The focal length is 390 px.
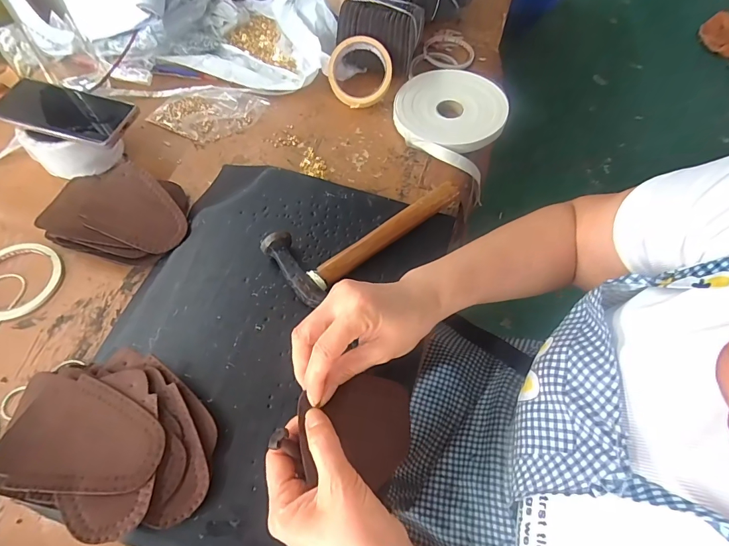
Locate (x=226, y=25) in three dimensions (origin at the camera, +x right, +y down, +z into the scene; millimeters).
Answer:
(-229, -413, 643)

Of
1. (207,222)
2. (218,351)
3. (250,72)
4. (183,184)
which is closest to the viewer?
(218,351)

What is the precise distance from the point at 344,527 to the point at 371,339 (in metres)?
0.124

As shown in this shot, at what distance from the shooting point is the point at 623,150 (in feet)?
5.145

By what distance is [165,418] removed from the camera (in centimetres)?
33.7

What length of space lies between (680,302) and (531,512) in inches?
6.82

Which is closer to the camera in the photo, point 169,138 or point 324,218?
point 324,218

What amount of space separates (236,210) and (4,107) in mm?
406

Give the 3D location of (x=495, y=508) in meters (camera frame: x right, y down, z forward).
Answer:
(0.130, 0.234, 0.383)

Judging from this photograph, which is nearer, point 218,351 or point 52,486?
point 52,486

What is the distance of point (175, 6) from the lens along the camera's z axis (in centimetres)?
57.5

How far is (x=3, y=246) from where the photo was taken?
1.507 ft

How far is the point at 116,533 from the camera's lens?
29.9cm

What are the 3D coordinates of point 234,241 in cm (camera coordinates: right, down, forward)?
(-15.1, -3.7, 45.0)

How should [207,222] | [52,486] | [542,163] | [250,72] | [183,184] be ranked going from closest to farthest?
1. [52,486]
2. [207,222]
3. [183,184]
4. [250,72]
5. [542,163]

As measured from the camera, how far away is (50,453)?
1.029ft

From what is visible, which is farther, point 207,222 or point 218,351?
point 207,222

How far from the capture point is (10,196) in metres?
0.490

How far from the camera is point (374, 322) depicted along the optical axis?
28.8 cm

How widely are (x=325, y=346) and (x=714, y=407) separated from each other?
23.0 centimetres

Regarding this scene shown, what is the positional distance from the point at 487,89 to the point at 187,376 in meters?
0.559

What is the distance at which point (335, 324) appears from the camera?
0.926ft

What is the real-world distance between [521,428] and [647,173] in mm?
1649
